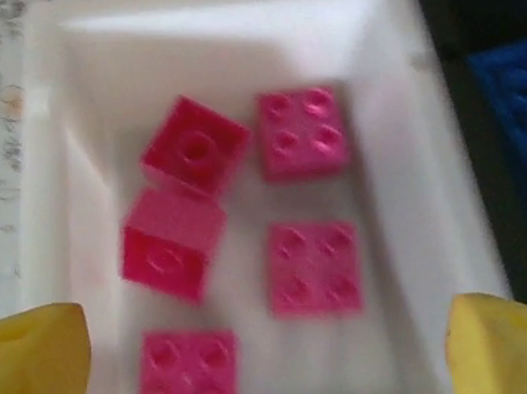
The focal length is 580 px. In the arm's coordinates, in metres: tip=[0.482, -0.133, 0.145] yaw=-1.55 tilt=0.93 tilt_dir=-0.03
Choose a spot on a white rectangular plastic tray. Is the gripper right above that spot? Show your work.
White rectangular plastic tray: at (348, 393)
Going straight down, the gripper lands at: (244, 374)
Error right in the image: about 0.037 m
Error up in the image: about -0.006 m
Image right, in the arm's axes = (cos(yaw), sin(yaw)) = (cos(-1.55), sin(-1.55)) = (0.021, -1.000)
Image up, in the arm's axes = (-sin(yaw), cos(yaw)) = (1.000, 0.021)
Move = error right * image right + error up * image up = 0.037 * (0.021, -1.000) + (-0.006) * (1.000, 0.021) = (-0.005, -0.037) m
Goal = tip + move = (0.482, -0.133) + (-0.005, -0.037) = (0.477, -0.170) m
Distance to move = sqrt((-0.005)^2 + (-0.037)^2) = 0.037 m
Lined up (within 0.02 m)? 0.037 >= 0.02, so no
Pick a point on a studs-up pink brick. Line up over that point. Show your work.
Studs-up pink brick: at (187, 368)
Going straight down, the gripper lands at: (244, 374)
Error right in the image: about -0.019 m
Error up in the image: about 0.001 m
Image right, in the arm's axes = (cos(yaw), sin(yaw)) = (cos(-1.55), sin(-1.55)) = (0.021, -1.000)
Image up, in the arm's axes = (-sin(yaw), cos(yaw)) = (1.000, 0.021)
Move = error right * image right + error up * image up = -0.019 * (0.021, -1.000) + 0.001 * (1.000, 0.021) = (0.001, 0.019) m
Goal = tip + move = (0.482, -0.133) + (0.001, 0.019) = (0.483, -0.114) m
Distance to move = sqrt(0.001^2 + 0.019^2) = 0.019 m
Already lined up (within 0.02 m)? 0.019 < 0.02, so yes
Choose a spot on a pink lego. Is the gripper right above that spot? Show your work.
Pink lego: at (312, 256)
Going straight down, the gripper lands at: (244, 374)
Error right in the image: about 0.024 m
Error up in the image: about 0.038 m
Image right, in the arm's axes = (cos(yaw), sin(yaw)) = (cos(-1.55), sin(-1.55)) = (0.021, -1.000)
Image up, in the arm's axes = (-sin(yaw), cos(yaw)) = (1.000, 0.021)
Move = error right * image right + error up * image up = 0.024 * (0.021, -1.000) + 0.038 * (1.000, 0.021) = (0.039, -0.023) m
Goal = tip + move = (0.482, -0.133) + (0.039, -0.023) = (0.521, -0.156) m
Distance to move = sqrt(0.039^2 + (-0.023)^2) = 0.045 m
Lined up (within 0.02 m)? 0.045 >= 0.02, so no
